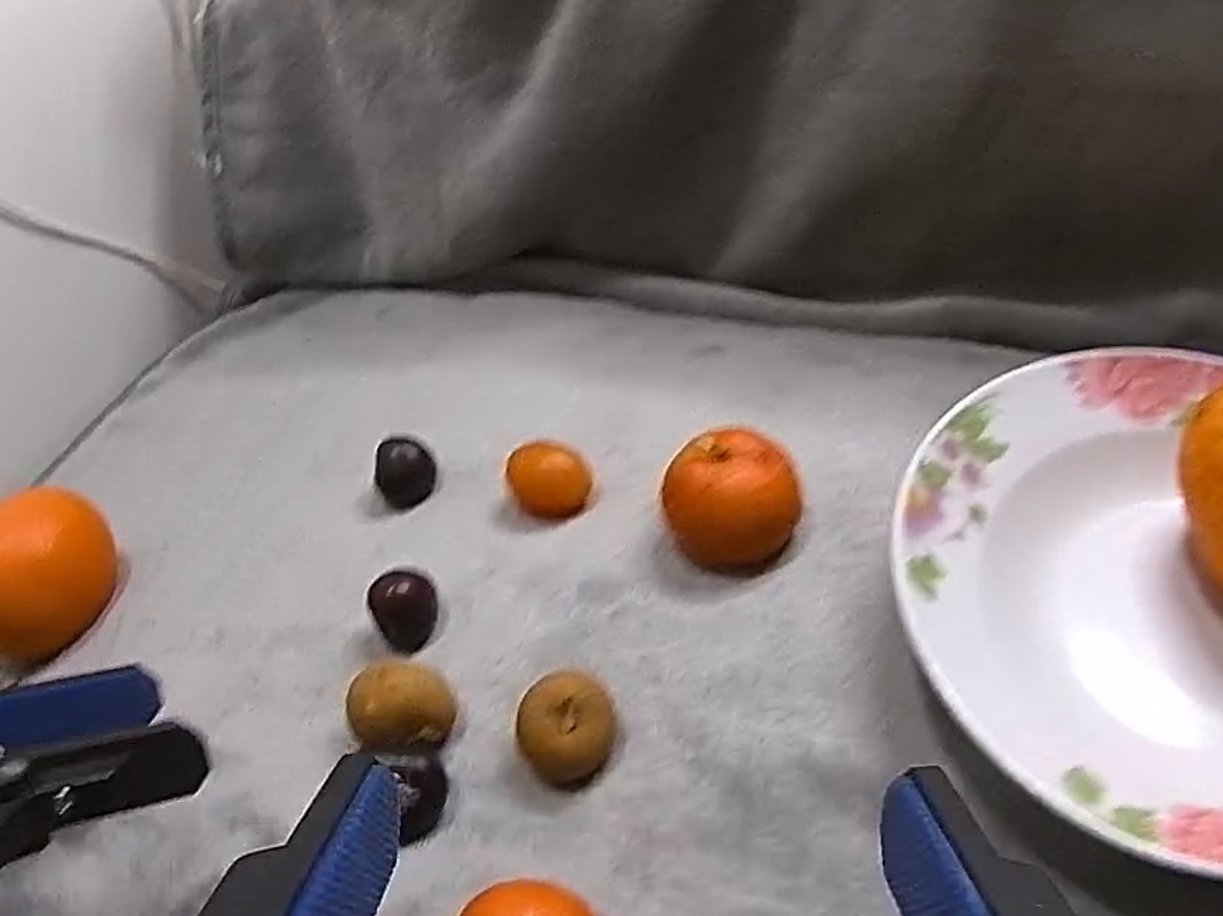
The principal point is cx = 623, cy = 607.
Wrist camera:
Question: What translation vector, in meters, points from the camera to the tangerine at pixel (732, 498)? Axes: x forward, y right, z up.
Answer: (0.241, 0.028, 0.015)

